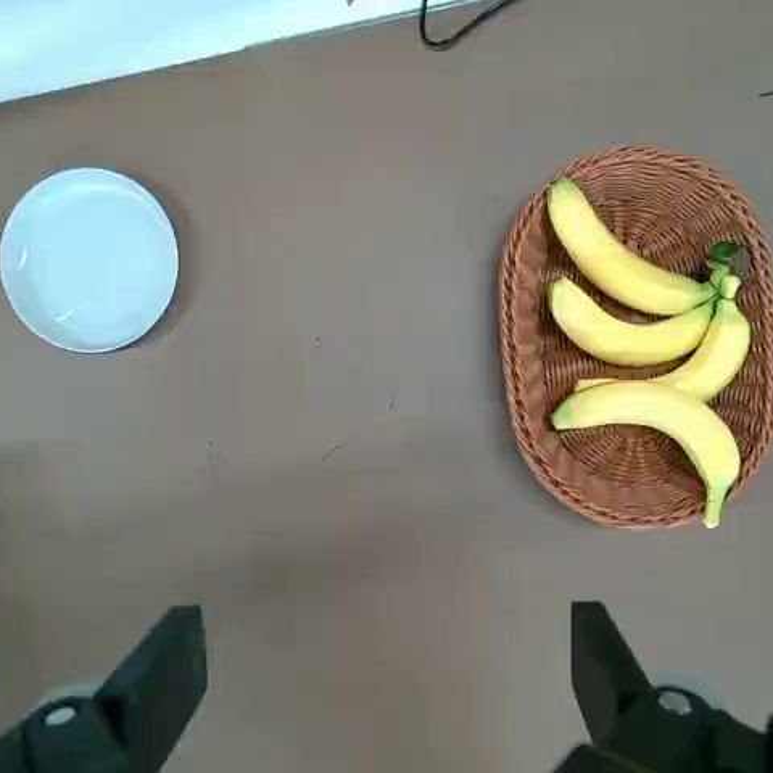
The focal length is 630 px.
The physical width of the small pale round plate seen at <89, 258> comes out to 19 centimeters.
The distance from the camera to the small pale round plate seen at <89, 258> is 64 centimeters.
